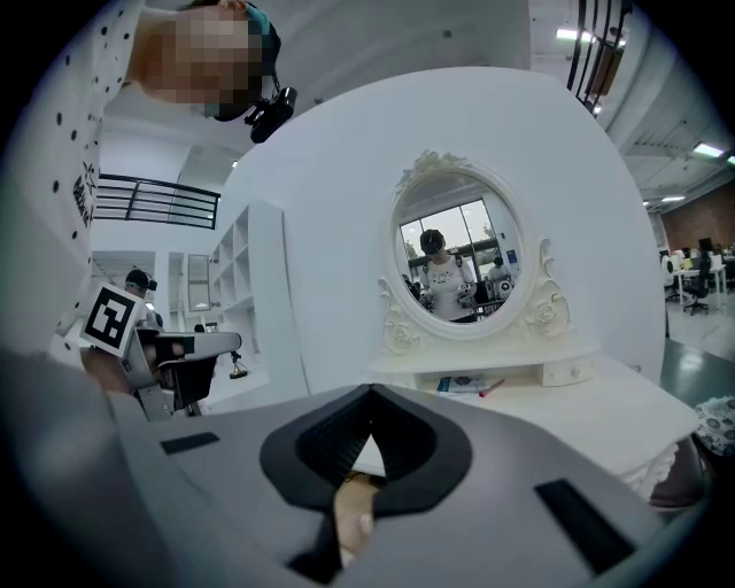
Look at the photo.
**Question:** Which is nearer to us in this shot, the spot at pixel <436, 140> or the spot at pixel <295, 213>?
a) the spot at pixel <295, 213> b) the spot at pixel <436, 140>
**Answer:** b)

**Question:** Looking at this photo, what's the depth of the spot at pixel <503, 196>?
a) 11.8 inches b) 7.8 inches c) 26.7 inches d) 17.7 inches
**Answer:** d)

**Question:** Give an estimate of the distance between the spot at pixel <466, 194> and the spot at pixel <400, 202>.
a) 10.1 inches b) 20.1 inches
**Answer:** a)

